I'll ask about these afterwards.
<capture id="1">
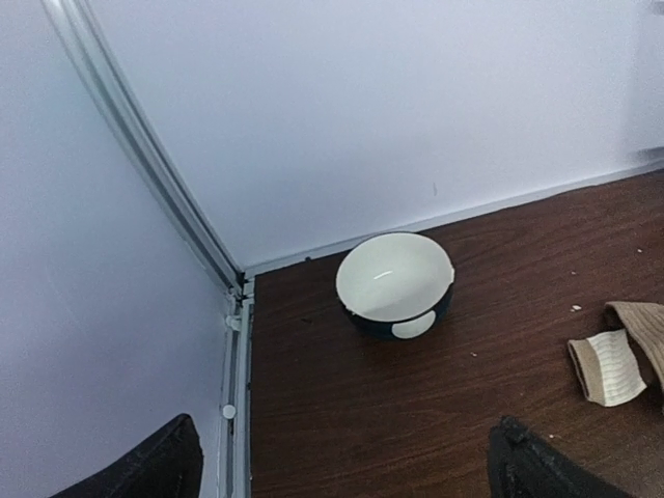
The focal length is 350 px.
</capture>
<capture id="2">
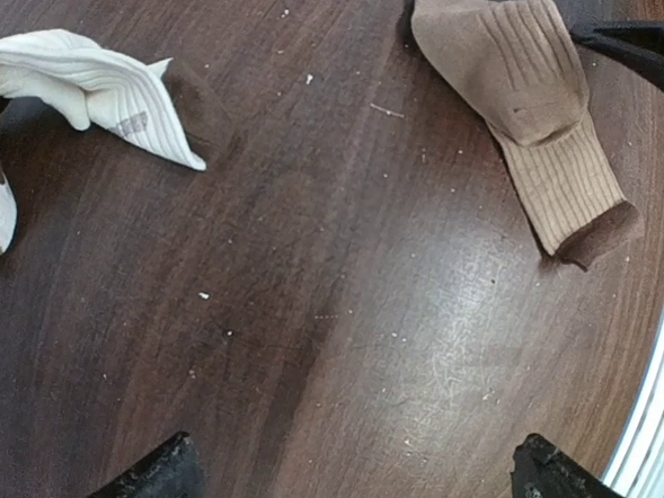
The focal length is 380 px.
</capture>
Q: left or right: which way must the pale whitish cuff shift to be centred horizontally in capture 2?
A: right
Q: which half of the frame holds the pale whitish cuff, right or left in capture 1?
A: right
